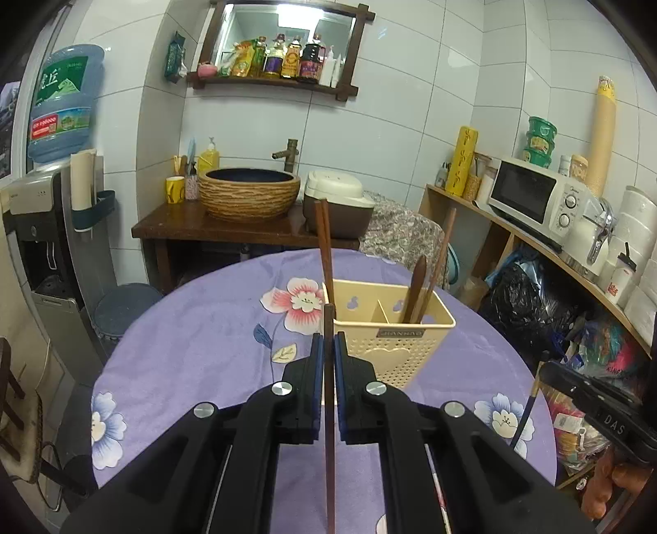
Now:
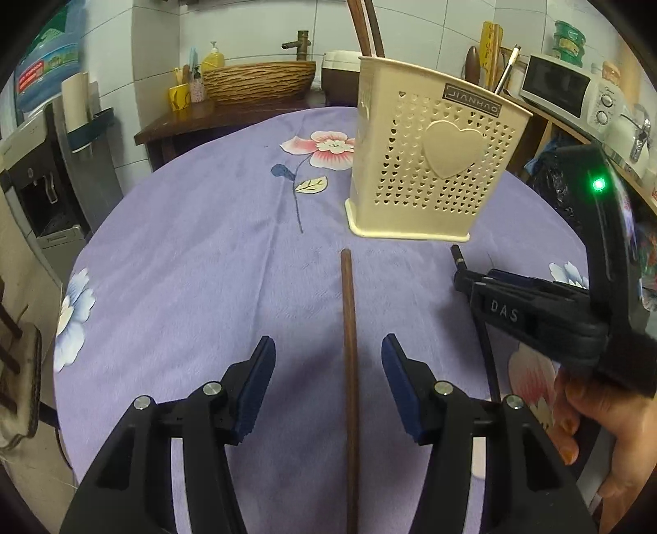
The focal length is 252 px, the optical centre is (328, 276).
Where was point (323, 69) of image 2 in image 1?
[306, 194]
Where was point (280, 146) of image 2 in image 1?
[260, 302]
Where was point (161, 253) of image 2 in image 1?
[174, 402]
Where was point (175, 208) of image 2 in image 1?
[179, 360]
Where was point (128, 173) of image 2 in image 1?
[122, 258]
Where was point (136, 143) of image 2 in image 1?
[133, 235]
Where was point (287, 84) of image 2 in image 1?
[272, 205]
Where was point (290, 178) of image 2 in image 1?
[268, 345]
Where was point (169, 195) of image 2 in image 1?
[172, 342]
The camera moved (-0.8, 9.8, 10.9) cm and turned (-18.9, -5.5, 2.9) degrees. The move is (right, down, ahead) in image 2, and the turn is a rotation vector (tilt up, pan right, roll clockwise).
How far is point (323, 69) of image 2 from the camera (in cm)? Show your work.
Match in image 1: (306, 194)
Lens distortion: too large to triangulate
Depth ≈ 53.0 cm
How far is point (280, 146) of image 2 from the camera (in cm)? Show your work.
Match in image 1: (260, 302)
Lens distortion: too large to triangulate
Depth ≈ 34.6 cm
